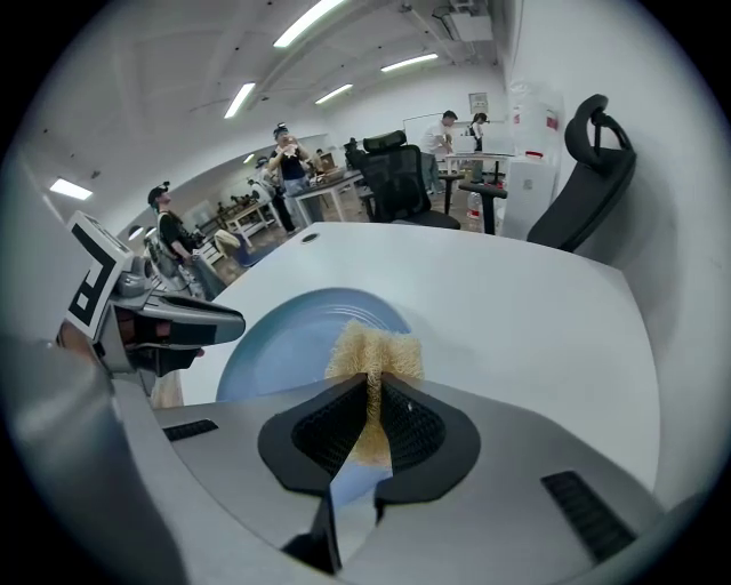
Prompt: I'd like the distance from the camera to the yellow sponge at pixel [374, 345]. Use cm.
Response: approx. 12.7 cm

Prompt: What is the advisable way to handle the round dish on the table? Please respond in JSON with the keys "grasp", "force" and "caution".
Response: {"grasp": "pinch the rim", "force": "gentle but firm", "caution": "keep it level and avoid knocking it against the table"}

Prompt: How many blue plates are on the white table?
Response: One blue plate.

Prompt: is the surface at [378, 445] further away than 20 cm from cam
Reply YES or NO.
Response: NO

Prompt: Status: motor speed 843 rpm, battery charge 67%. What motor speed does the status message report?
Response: The reported motor speed is 843 rpm.

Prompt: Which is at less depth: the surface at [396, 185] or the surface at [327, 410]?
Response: the surface at [327, 410]

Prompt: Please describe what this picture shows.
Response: A gripper holds a porous, yellowish sponge over a blue plate on a white table, with office chairs and several people working in a bright room in the background.

